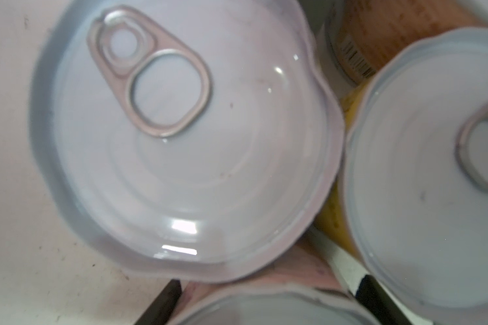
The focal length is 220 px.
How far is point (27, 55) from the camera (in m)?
0.11
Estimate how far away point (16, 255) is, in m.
0.11
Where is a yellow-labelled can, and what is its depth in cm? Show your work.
Pixel: (456, 178)
Edge pixels: (444, 33), (444, 324)
Size in pixels = 324 - 33 = 291 px
Actual size ≈ 7.4 cm
Distance from the camera = focal length × actual size / size in pixels = 220 × 7.4 / 291 = 5.6 cm
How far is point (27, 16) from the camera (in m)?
0.11
